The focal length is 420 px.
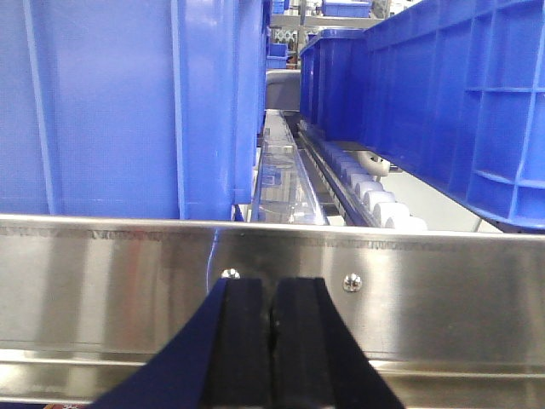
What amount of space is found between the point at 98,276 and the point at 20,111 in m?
0.10

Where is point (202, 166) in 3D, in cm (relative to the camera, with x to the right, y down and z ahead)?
(-3.3, -1.1, 23.2)

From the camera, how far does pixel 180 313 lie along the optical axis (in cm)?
21.8

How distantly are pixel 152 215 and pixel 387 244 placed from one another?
0.13 metres

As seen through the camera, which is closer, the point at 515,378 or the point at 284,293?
the point at 284,293

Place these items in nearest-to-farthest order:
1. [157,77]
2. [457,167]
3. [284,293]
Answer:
[284,293], [157,77], [457,167]

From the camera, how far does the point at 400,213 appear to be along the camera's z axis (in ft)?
1.09

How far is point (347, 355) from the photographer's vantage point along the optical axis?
0.258 feet

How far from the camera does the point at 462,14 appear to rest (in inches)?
11.61

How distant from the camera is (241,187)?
26.9 cm

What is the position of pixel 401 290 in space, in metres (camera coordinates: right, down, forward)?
(0.071, 0.053, 0.215)

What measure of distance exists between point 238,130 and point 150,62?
0.232ft

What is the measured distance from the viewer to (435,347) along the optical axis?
0.734 feet

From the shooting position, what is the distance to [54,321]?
0.738ft

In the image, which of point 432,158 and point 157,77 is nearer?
point 157,77

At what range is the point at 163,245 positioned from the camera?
0.22m

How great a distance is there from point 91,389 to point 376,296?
15.6 cm

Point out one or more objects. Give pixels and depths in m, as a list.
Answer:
- steel shelf rail (409, 282): 0.214 m
